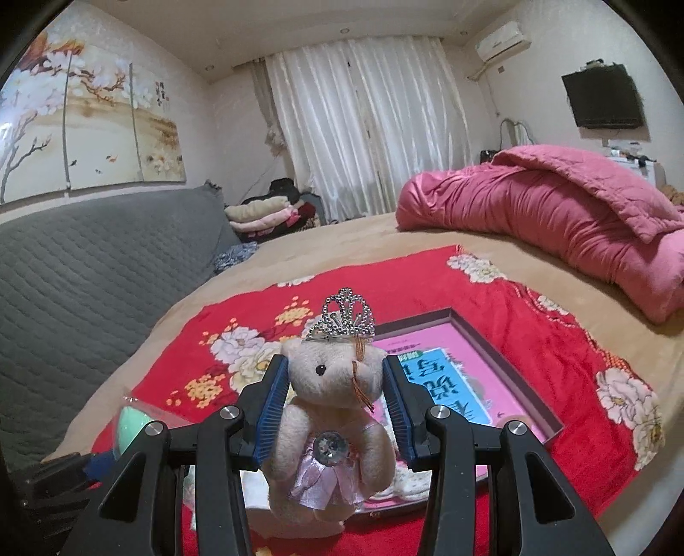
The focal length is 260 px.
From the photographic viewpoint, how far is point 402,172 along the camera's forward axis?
268.3cm

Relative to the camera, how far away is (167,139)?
1414 mm

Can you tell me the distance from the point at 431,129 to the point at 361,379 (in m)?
3.275

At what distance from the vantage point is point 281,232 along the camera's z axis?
198.5 cm

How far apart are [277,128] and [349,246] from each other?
7.328 ft

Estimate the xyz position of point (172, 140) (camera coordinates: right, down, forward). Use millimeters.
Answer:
(-1268, -1173, 1490)

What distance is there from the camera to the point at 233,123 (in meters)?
2.412

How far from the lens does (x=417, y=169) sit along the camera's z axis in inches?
106.10

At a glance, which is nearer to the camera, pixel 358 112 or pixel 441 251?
pixel 441 251

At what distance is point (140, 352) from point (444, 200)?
49.99 inches

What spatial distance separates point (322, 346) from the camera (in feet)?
0.380

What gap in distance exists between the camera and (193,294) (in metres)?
1.051

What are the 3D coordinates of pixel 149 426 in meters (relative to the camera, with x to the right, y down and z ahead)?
(-0.061, 0.043, 0.061)

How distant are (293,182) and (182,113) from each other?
143.3cm

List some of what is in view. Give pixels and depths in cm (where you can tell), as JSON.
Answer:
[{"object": "rumpled pink duvet", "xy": [555, 205], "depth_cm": 49.1}, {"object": "wall television", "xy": [602, 96]}, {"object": "grey quilted headboard", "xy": [94, 257]}, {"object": "wide bed", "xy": [350, 240]}]

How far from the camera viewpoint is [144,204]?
96.8 centimetres

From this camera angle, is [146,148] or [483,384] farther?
[146,148]

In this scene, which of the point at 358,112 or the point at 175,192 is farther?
the point at 358,112
